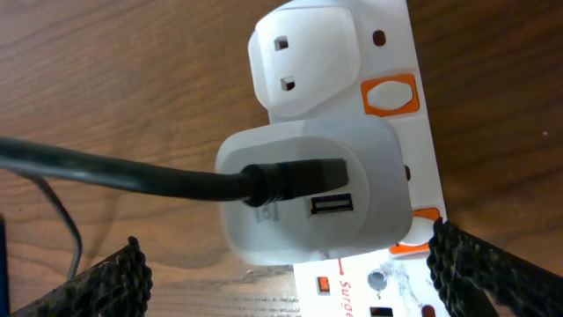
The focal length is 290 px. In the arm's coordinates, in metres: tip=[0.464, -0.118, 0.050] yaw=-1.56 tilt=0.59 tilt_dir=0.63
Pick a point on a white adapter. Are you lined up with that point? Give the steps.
White adapter: pixel (348, 221)
Where the gripper would land: (278, 262)
Offset right in the picture ≈ 0.023 m
Offset up in the picture ≈ 0.015 m
Picture right, in the arm's axes = (cos(yaw), sin(yaw)) = (cos(-1.56), sin(-1.56)) = (0.011, -1.000)
Picture up, in the arm's axes = (-sin(yaw), cos(yaw)) = (1.000, 0.011)
Move = offset right × picture right + offset up × picture up = 0.023 × (0.011, -1.000) + 0.015 × (1.000, 0.011) = (0.015, -0.023) m
Target = tip + move = (0.464, -0.118) + (0.015, -0.023) = (0.479, -0.141) m
Length of the move = √(0.015² + (-0.023)²) = 0.027 m
Lined up (within 0.02 m)? 0.027 ≥ 0.02, so no
